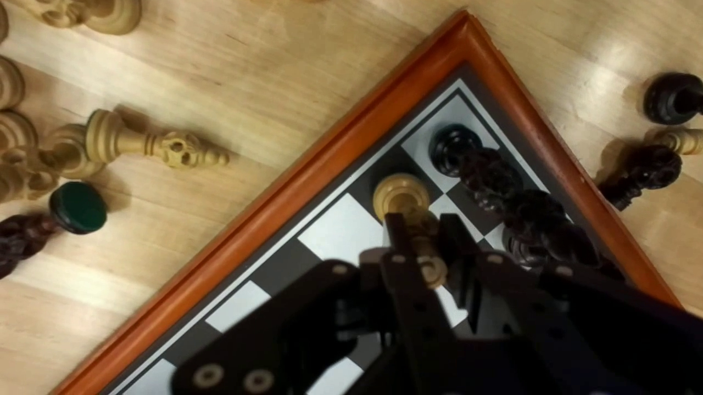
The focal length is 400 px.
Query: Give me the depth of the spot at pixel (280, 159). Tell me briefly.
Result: Approximately 23.6 centimetres.
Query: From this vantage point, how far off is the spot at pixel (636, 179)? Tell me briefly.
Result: The spot at pixel (636, 179) sits about 24.8 centimetres away.
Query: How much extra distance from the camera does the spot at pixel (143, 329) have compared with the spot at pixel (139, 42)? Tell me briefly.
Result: My estimate is 3.8 centimetres.
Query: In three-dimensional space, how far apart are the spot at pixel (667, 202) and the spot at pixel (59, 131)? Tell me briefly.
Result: Best guess: 37.6 centimetres.
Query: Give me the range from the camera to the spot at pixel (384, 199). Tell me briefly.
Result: Approximately 20.2 centimetres.
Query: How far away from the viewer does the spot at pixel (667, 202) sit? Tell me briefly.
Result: 27.5 centimetres.
